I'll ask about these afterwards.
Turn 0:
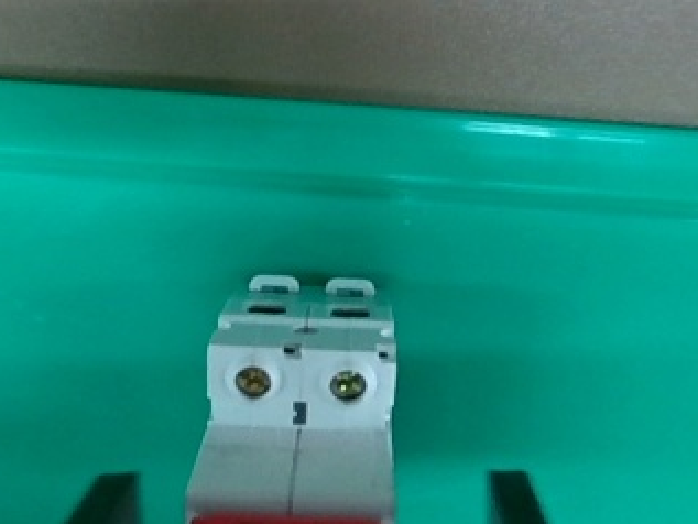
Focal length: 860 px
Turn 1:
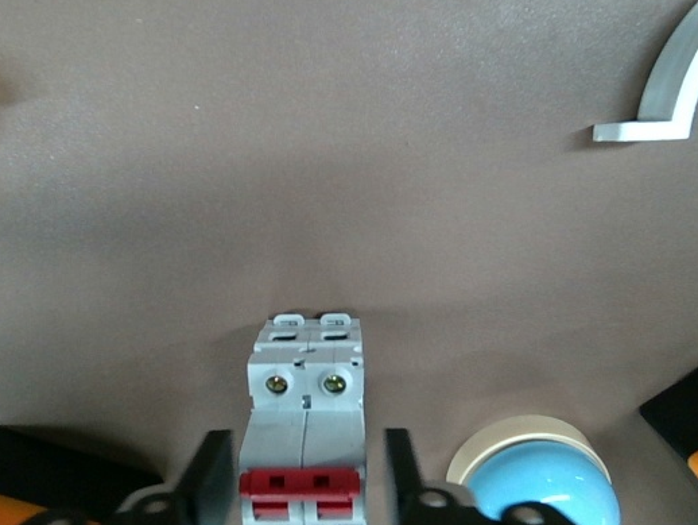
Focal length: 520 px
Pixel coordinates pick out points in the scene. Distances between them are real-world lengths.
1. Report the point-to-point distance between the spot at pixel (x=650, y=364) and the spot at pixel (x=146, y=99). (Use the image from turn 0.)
Close to 132 millimetres.
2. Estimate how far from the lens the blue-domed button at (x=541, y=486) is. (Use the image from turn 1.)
182 millimetres, roughly.
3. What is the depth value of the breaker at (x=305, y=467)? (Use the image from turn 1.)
Around 142 millimetres.
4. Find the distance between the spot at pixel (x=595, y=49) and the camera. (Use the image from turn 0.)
184 millimetres from the camera.
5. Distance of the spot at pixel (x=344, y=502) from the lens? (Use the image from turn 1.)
The depth is 142 millimetres.
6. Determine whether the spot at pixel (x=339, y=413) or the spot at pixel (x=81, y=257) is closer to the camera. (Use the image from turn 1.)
It looks like the spot at pixel (x=339, y=413) is nearer.
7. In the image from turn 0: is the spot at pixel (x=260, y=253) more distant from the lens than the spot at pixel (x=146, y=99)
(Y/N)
Y
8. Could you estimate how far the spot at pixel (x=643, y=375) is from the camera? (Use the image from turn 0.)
Somewhere near 207 millimetres.
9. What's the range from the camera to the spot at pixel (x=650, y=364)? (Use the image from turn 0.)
The camera is 206 millimetres from the spot at pixel (x=650, y=364).
